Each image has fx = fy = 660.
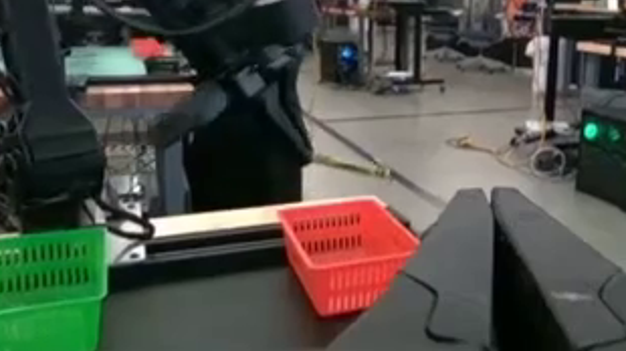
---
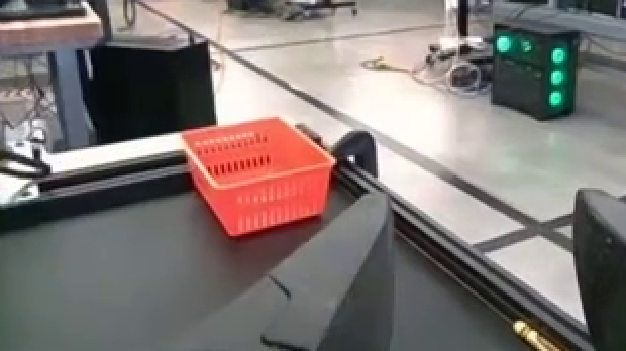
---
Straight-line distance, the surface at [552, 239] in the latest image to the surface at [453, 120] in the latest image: 1.3 m.
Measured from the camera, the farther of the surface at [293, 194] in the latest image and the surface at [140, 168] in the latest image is the surface at [140, 168] in the latest image.
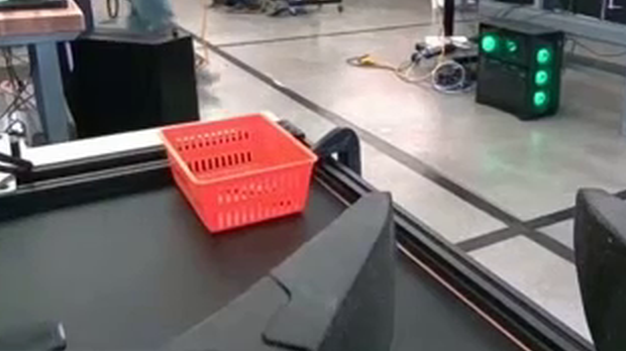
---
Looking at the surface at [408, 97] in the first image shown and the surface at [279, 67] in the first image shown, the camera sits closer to the surface at [279, 67] in the first image shown.
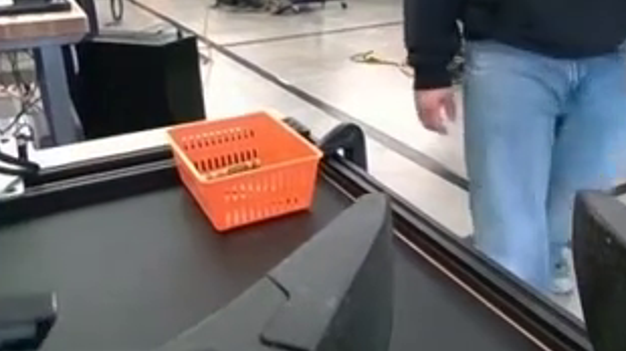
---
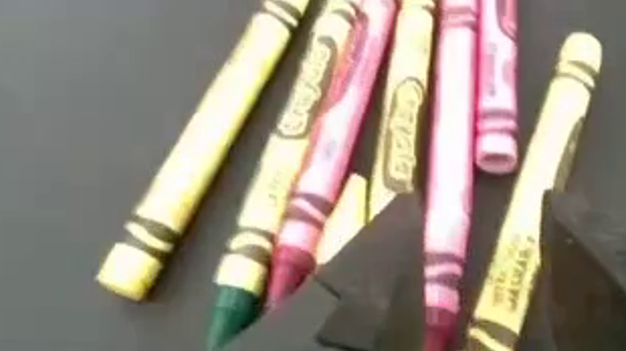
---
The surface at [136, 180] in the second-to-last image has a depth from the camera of 0.7 m.
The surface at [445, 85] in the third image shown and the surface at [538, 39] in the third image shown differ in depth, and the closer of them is the surface at [538, 39] in the third image shown.
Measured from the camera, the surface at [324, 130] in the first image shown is 4.5 m away.
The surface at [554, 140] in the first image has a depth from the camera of 3.7 m.
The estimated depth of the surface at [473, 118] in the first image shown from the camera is 4.8 m.
